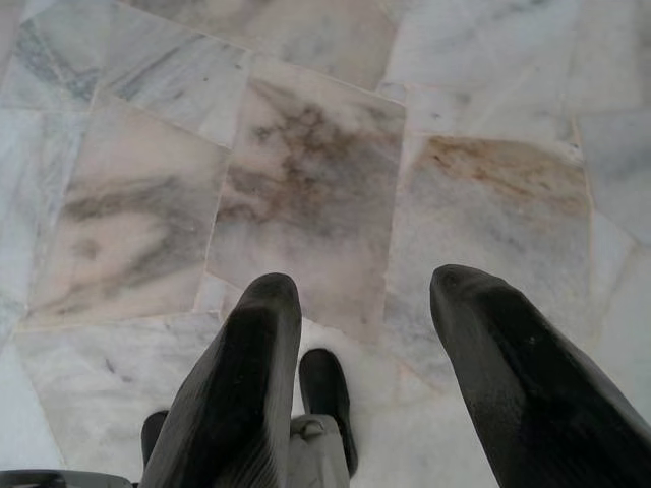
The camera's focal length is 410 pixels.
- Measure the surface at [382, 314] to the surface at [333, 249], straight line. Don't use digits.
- Fourteen centimetres
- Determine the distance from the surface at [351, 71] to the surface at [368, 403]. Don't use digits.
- Sixty centimetres
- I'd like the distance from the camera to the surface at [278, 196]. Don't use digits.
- Seventy-five centimetres
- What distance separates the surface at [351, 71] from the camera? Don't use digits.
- Seventy-nine centimetres
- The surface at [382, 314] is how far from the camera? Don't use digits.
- Sixty-nine centimetres
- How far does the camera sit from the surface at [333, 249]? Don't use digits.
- Seventy-two centimetres
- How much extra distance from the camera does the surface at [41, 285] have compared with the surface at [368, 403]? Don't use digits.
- Ten centimetres
